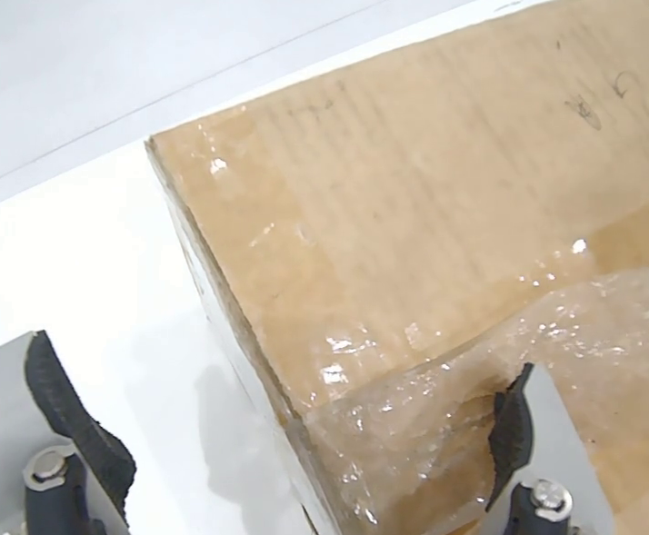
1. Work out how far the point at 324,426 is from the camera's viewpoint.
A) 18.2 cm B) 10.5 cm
B
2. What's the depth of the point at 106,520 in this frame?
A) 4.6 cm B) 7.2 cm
B
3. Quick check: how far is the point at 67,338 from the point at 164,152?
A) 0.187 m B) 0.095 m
A
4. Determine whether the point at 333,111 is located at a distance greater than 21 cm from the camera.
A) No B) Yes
A
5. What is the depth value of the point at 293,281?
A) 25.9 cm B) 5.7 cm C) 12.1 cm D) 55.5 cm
C
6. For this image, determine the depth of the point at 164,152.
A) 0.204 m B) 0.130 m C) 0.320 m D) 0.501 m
B
